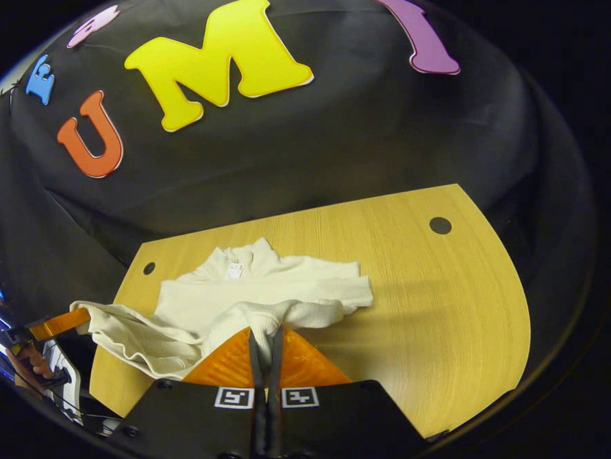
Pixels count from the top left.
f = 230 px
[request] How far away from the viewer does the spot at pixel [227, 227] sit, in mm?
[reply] 650 millimetres
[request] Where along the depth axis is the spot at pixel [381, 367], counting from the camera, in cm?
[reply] 27 centimetres
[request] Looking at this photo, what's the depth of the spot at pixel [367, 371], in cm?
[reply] 27 centimetres
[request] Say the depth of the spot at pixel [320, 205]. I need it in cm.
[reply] 61 centimetres
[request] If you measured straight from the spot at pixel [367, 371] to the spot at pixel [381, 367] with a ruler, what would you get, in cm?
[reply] 2 centimetres
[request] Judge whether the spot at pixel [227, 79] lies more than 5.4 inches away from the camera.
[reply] Yes
